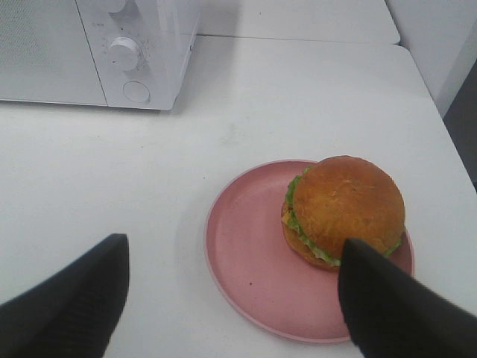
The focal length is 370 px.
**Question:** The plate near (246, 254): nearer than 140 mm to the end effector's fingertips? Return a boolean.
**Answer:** False

